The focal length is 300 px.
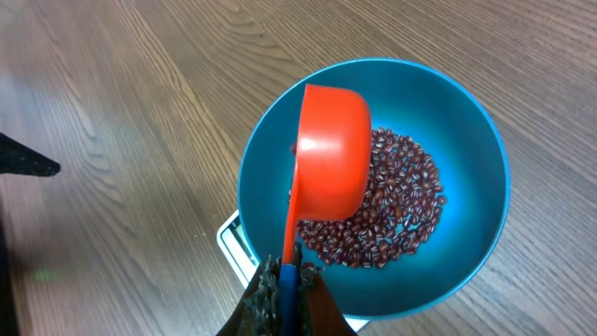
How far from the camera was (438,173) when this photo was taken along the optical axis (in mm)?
230

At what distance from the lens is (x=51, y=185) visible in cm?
45.3

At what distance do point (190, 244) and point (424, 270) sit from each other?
24.6 cm

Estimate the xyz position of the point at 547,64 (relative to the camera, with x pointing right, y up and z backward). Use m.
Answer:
(0.224, 0.091, -0.268)

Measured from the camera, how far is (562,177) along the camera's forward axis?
0.239 metres

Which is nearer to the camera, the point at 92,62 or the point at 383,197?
the point at 383,197

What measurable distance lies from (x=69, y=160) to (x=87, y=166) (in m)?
0.046

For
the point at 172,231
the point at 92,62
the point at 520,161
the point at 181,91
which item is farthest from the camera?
the point at 92,62

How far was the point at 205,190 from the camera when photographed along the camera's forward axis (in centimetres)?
35.3

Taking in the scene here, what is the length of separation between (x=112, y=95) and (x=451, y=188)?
1.591ft

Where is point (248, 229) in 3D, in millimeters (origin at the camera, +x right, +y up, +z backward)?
(-33, -43, -209)

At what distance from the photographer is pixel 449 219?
215 mm

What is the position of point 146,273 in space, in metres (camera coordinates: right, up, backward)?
(-0.172, -0.124, -0.347)

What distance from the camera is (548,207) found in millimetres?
236

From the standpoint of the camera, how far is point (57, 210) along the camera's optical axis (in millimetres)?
432

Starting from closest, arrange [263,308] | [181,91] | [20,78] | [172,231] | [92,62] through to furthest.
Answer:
[263,308]
[172,231]
[181,91]
[92,62]
[20,78]

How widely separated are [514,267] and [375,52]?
24.0cm

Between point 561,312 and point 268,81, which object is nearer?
point 561,312

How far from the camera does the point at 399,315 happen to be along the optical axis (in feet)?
0.522

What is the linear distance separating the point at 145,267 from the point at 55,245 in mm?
168

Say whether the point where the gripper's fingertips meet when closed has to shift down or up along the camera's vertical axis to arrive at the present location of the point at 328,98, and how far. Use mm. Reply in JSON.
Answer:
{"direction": "up", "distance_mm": 64}

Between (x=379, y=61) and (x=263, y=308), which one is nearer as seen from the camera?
(x=263, y=308)

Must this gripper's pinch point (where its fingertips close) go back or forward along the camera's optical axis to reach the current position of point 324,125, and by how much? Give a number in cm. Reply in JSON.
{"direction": "forward", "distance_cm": 2.6}

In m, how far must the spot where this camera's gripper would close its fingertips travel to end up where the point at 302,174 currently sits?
0.040

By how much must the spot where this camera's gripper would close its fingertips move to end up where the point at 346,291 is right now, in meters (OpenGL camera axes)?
(0.035, -0.051, -0.111)

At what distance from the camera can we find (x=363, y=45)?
13.34 inches

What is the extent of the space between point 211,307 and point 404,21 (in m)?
0.367
